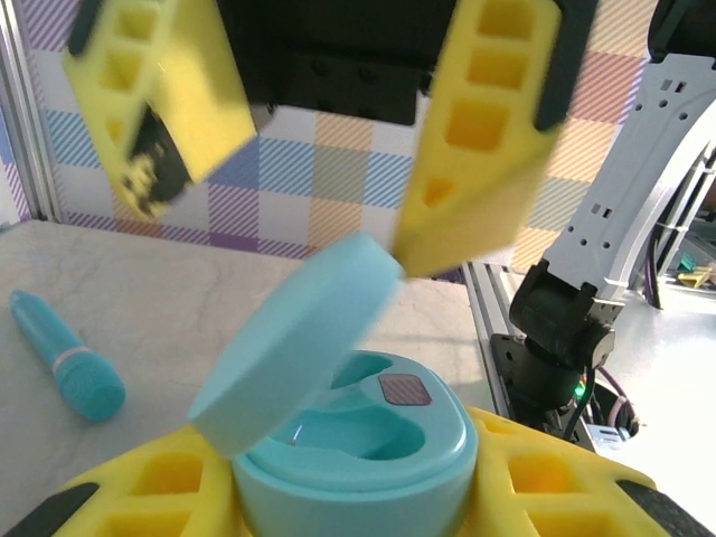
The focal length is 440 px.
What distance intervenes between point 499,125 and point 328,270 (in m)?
0.046

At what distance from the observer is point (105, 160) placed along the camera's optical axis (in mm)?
93

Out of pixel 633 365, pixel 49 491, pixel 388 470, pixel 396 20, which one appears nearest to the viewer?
pixel 388 470

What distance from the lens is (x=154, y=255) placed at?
65.2 centimetres

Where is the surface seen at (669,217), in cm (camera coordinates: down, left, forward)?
(-7.9, -47.7, 65.2)

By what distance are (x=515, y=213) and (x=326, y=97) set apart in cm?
8.9

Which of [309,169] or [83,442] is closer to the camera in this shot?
[83,442]

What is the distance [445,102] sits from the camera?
0.272 ft

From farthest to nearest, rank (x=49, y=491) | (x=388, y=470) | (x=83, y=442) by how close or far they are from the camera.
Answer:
(x=83, y=442)
(x=49, y=491)
(x=388, y=470)

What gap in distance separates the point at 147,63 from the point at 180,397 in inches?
15.15

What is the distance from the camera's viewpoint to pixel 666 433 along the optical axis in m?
0.451

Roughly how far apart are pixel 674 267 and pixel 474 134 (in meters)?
0.874

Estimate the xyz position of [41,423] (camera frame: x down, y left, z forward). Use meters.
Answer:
(0.133, 0.268, 0.376)

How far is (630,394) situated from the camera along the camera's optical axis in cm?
49.8

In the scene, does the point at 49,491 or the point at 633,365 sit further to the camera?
the point at 633,365

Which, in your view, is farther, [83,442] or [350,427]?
[83,442]

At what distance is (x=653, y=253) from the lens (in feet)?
2.214

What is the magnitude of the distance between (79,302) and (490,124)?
577 millimetres

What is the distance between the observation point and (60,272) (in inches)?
23.12

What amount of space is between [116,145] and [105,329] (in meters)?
0.473

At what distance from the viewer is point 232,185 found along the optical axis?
0.734m

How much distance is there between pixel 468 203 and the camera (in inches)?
3.14

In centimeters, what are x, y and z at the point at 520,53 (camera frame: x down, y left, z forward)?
(-4.1, -3.2, 8.2)
